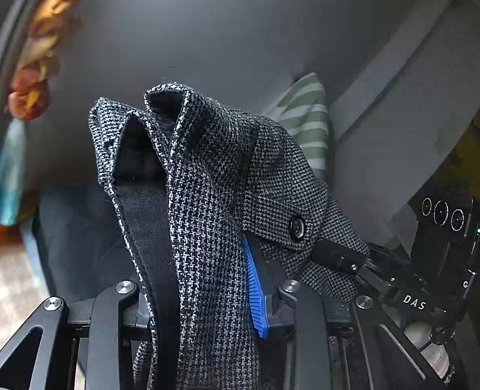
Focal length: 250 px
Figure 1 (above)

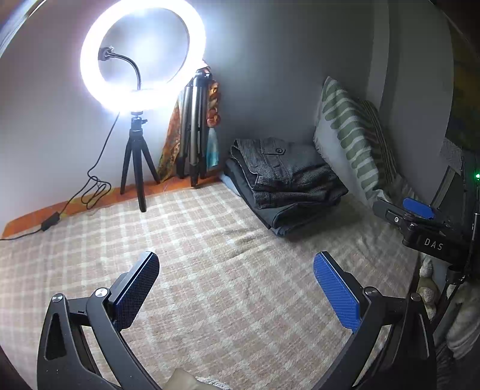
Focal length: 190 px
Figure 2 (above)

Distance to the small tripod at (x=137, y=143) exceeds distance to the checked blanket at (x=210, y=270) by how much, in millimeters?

That's about 56 mm.

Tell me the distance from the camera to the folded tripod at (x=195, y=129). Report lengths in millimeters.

Depth: 405 mm.

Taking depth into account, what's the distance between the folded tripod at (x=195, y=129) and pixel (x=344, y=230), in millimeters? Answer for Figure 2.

Somewhere around 436 mm.

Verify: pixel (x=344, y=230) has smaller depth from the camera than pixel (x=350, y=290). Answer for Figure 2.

nope

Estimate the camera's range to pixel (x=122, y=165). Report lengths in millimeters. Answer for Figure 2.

378 mm or so.

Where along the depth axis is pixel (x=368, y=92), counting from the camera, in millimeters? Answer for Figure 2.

Estimated at 755 mm.

